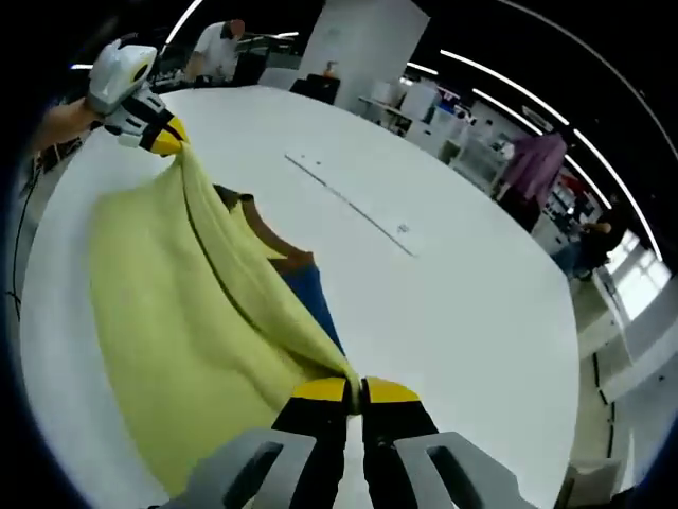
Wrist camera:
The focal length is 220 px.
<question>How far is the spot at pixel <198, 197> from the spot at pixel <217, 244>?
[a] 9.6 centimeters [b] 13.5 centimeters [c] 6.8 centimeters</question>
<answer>c</answer>
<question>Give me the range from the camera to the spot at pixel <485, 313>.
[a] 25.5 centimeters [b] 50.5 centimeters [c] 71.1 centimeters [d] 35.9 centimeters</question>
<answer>a</answer>
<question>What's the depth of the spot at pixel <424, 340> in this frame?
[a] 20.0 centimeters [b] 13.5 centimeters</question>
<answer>a</answer>
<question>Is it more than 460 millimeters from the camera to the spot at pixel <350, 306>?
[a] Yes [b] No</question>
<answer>b</answer>
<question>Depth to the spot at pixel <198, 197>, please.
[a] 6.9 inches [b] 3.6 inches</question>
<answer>a</answer>
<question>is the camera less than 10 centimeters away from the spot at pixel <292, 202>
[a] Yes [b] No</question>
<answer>b</answer>
